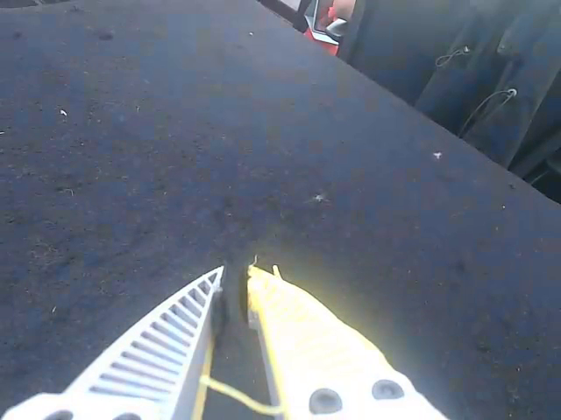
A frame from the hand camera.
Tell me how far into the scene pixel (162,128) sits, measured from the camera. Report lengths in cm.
29.3 cm
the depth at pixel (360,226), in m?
0.278 m
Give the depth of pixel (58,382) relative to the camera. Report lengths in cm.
17.1 cm
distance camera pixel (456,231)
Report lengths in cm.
30.3 cm
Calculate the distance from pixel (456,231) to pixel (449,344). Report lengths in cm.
9.8 cm
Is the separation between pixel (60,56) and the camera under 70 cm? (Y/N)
Y
